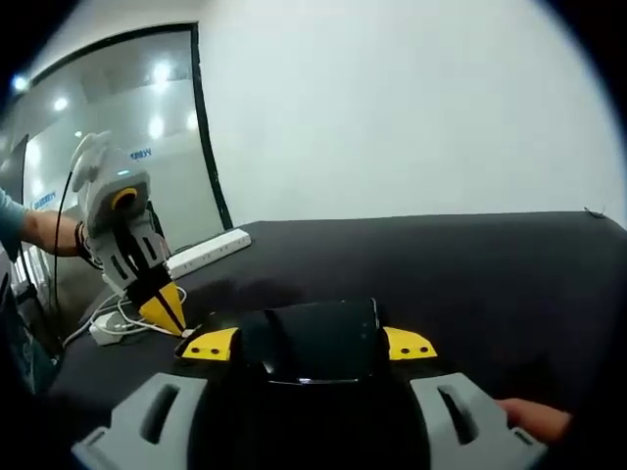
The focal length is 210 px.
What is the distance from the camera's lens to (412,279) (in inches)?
6.53

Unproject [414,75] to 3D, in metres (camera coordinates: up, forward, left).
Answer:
(0.273, 0.243, -0.176)

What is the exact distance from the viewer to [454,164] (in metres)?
0.268

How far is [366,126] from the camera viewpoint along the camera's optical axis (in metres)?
0.360

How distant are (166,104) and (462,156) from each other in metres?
1.345

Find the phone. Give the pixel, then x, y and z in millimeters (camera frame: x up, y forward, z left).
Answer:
[308,337], at (-54, 100, 2)

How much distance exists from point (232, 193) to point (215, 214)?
9.06 inches

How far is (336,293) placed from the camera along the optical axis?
0.184m

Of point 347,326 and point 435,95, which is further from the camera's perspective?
point 435,95

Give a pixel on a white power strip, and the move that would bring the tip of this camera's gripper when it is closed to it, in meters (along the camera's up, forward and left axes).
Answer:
[206,253], offset (0.017, 0.270, 0.235)

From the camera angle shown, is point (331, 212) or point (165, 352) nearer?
point (165, 352)

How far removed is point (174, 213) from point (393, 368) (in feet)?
3.771

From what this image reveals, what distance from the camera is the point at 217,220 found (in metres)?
1.082

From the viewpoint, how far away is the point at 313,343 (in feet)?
0.311

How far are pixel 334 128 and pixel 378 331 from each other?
1.415 ft

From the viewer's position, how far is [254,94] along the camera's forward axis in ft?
1.869

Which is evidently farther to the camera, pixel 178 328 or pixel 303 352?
pixel 178 328

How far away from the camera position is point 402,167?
34.4 centimetres

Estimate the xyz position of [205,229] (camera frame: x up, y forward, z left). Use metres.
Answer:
(0.031, 1.037, 0.588)

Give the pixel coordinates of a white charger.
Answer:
[102, 330]
